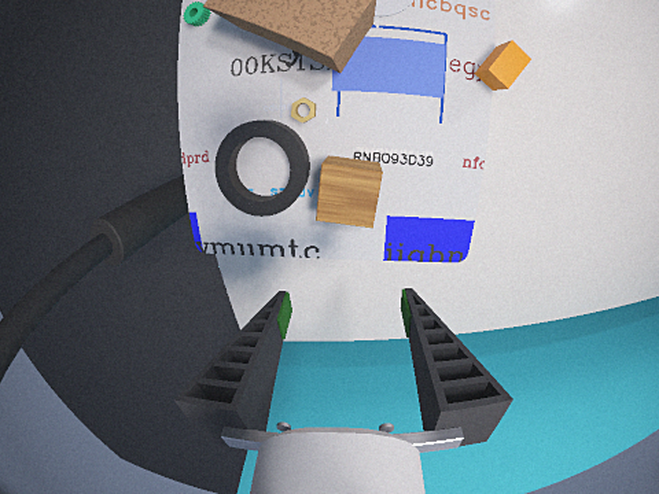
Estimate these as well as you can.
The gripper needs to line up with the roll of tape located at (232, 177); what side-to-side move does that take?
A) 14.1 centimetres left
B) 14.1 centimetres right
A
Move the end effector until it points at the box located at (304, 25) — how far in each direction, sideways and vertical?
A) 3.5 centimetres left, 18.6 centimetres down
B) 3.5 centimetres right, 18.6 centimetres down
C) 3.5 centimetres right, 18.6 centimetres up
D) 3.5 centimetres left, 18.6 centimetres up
D
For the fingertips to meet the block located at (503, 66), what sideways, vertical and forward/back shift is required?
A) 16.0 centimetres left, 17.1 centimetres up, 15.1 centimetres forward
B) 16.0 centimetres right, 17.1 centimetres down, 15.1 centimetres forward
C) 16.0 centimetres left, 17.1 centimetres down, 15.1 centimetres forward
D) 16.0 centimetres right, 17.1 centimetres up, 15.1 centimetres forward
D
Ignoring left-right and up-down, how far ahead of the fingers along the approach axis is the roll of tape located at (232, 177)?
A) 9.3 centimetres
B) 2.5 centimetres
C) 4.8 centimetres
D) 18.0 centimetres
D
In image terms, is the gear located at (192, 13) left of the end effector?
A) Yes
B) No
A
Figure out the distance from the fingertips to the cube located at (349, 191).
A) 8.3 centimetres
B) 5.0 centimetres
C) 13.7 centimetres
C
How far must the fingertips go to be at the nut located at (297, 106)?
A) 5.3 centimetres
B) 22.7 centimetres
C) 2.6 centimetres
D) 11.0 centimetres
B
